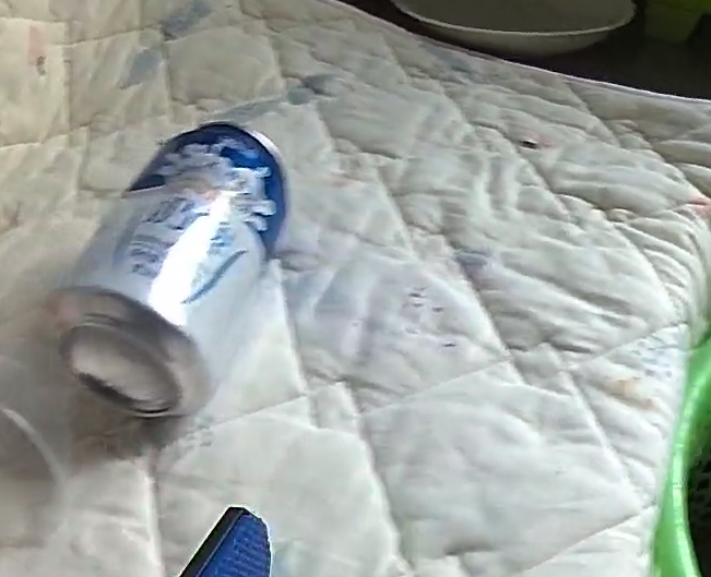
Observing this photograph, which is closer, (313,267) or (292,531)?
(292,531)

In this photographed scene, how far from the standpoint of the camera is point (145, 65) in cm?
42.3

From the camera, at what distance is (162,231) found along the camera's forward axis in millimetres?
220

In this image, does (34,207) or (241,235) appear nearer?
(241,235)

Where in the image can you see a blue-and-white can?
(175, 275)

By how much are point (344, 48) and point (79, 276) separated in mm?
277

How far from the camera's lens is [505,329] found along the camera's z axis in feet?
0.833

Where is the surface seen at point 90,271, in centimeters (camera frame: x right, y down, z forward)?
(-8.7, -0.7, 20.8)

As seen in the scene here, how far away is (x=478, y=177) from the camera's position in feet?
1.073

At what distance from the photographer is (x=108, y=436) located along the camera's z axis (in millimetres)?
238

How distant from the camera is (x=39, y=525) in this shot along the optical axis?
0.212 meters

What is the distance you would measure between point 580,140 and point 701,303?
120 mm

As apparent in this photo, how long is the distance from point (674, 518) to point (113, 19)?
453 mm

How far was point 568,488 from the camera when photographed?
0.665 feet

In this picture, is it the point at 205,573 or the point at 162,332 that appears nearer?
the point at 205,573

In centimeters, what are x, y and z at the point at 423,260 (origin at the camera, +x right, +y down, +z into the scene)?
(2.9, -1.2, 28.7)

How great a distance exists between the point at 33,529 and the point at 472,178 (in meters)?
0.250

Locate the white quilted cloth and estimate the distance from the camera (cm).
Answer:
(393,284), 27.8 cm

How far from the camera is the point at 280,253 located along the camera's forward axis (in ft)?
0.982
